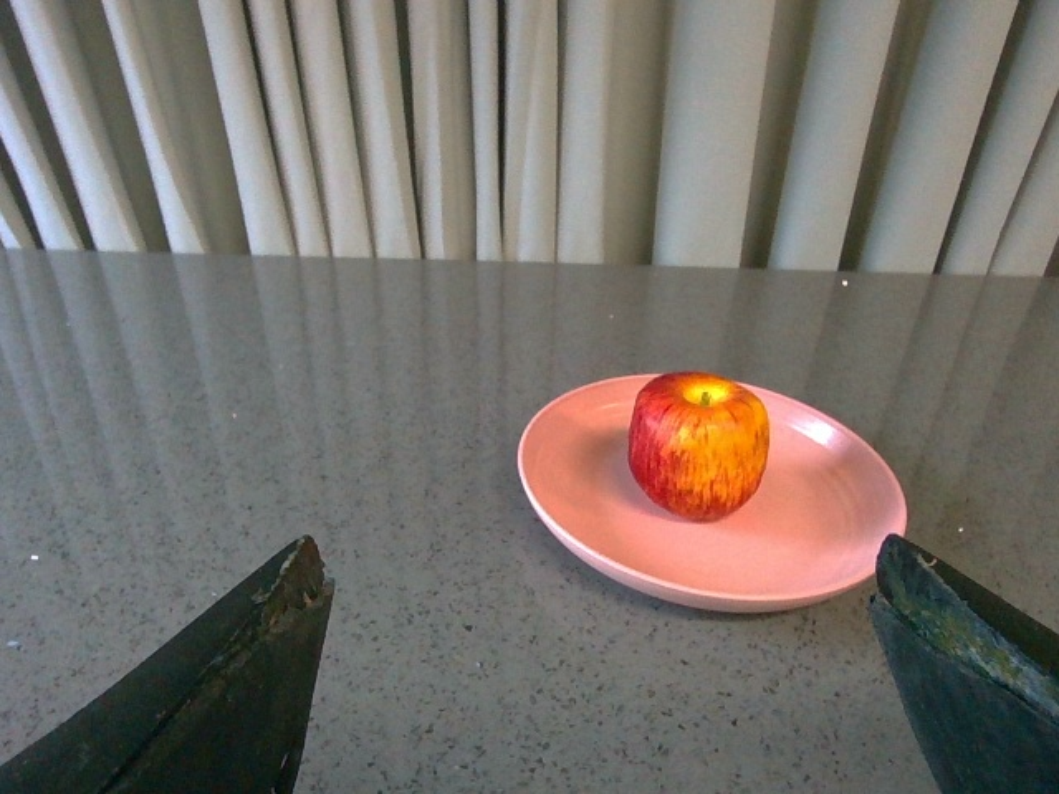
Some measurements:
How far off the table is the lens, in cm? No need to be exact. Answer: about 22 centimeters
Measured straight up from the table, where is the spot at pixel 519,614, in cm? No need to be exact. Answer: about 0 centimeters
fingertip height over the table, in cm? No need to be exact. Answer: about 15 centimeters
